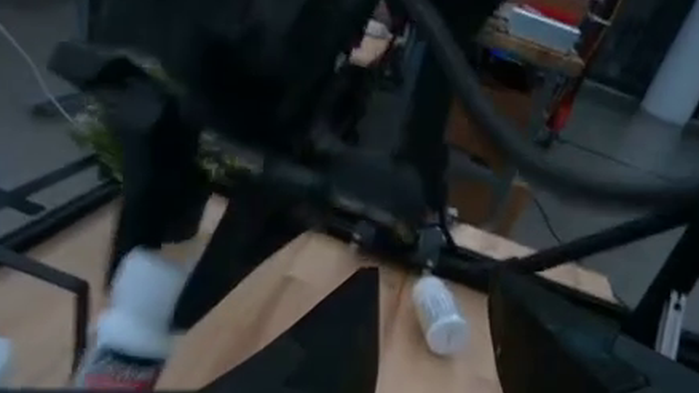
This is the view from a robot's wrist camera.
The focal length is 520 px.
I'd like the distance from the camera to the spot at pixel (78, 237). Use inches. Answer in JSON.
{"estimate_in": 24.5}
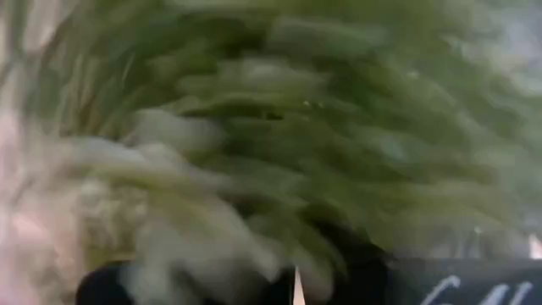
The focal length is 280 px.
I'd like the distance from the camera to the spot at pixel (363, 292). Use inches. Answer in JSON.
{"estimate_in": 1.8}
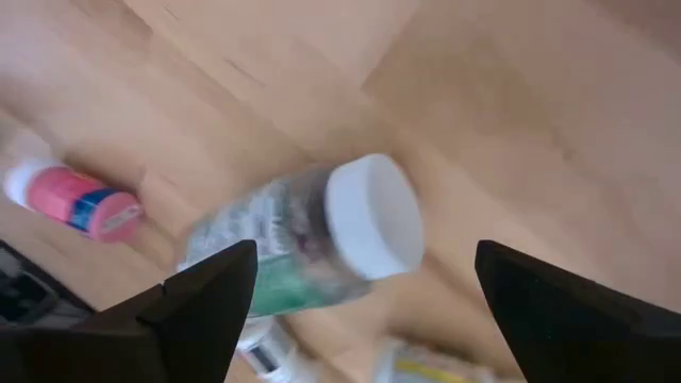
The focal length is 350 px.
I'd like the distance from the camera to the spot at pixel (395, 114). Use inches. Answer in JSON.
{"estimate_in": 6.1}
